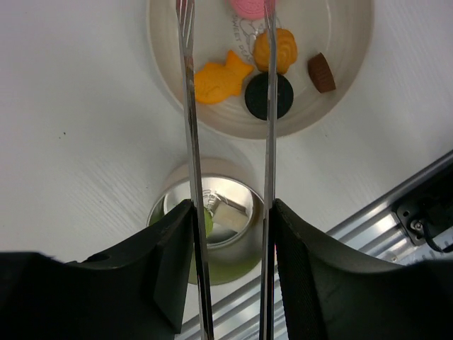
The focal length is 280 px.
### Would the food located at x=217, y=81 remain out ahead of the end effector after it moves 24 centimeters forward?
No

### How far is the plate located at x=333, y=27 in front of your fingers, counting only the gripper's forward direction in centimetres?
About 19.3 centimeters

### Must the jaws be moved left so they line up with the food located at x=217, y=81?
Yes

### how much to nudge the hand left or right for the plate located at x=333, y=27
Give it in centimetres.
9.6 centimeters to the right

